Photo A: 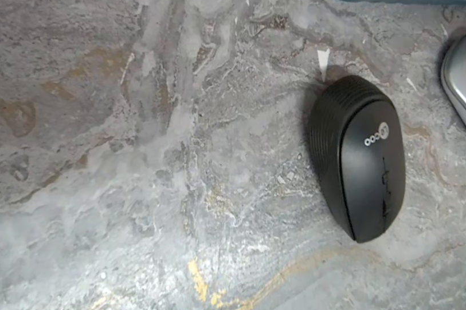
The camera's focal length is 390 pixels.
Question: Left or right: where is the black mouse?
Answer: Right.

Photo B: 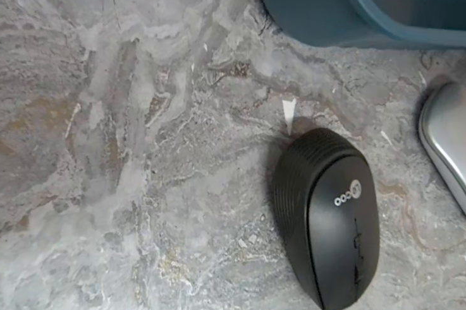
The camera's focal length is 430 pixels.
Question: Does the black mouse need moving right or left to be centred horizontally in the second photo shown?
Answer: Left.

